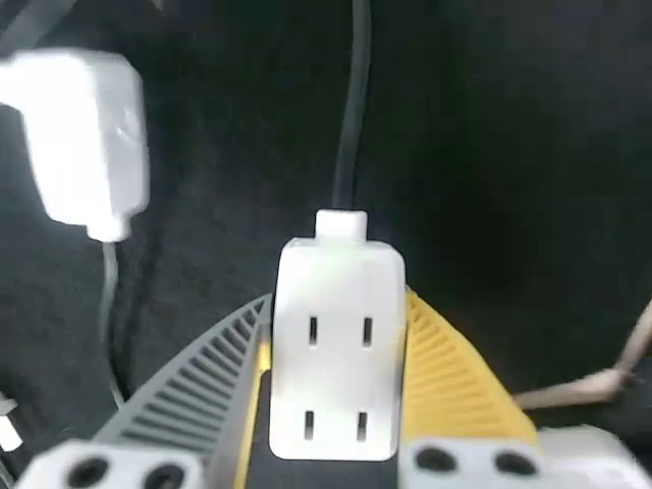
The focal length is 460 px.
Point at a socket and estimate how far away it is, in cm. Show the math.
Location: (336, 397)
Edges: (335, 459), (342, 210)
Size in pixels = sqrt((342 - 335)^2 + (459 - 210)^2) = 249 px
Actual size: about 6.3 cm
Depth = focal length * actual size / size in pixels = 460 * 6.3 / 249 = 11.6 cm
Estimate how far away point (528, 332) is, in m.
0.157
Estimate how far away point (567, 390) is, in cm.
16.1
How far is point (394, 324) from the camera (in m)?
0.113
